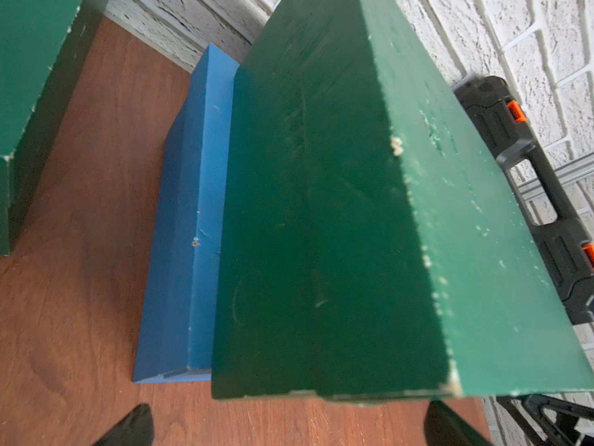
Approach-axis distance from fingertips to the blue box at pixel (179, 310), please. Approximately 7.0 centimetres
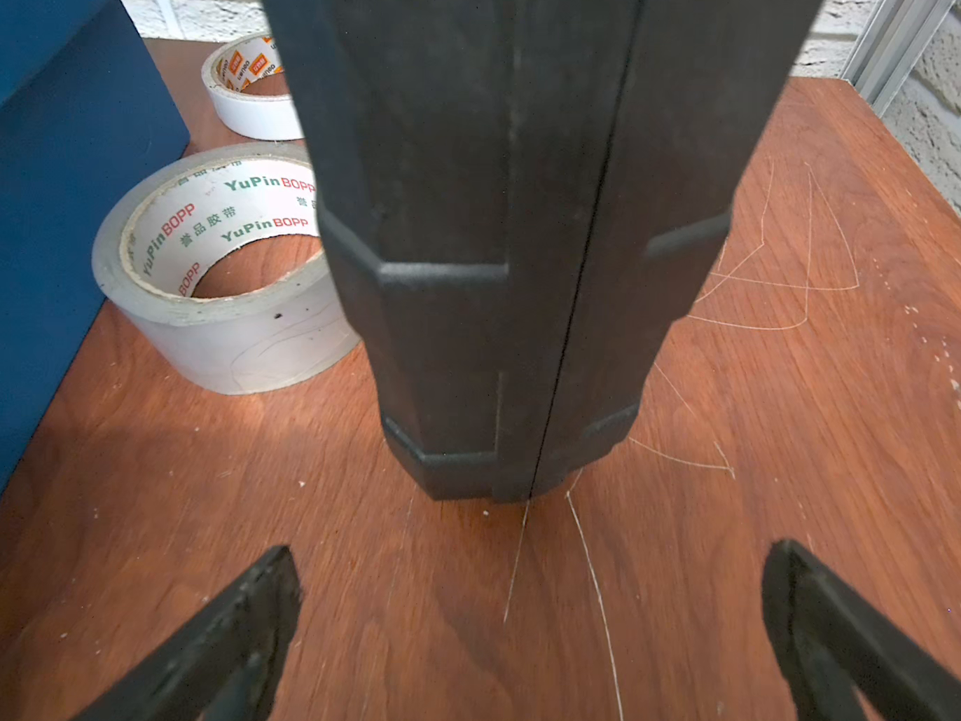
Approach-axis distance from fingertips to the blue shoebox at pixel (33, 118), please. Approximately 11.5 centimetres
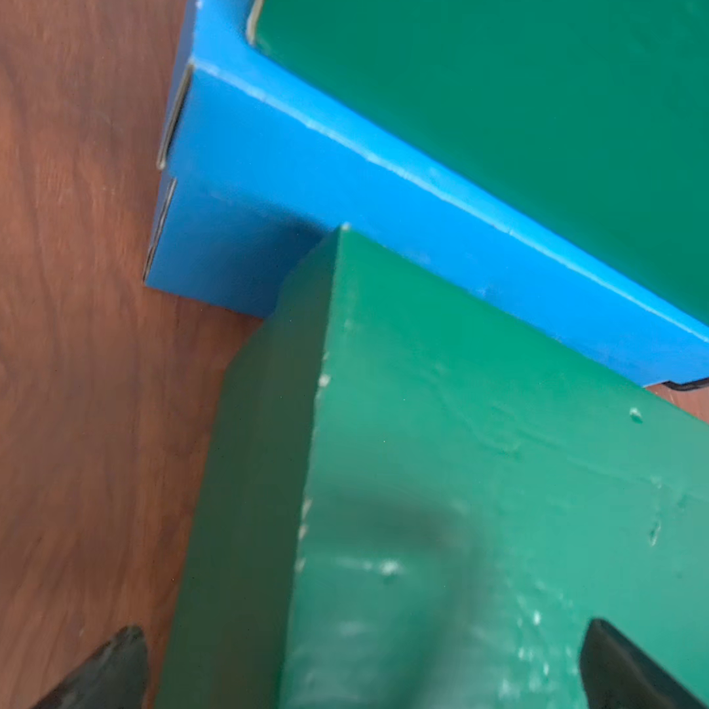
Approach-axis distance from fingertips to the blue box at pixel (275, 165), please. Approximately 7.8 centimetres
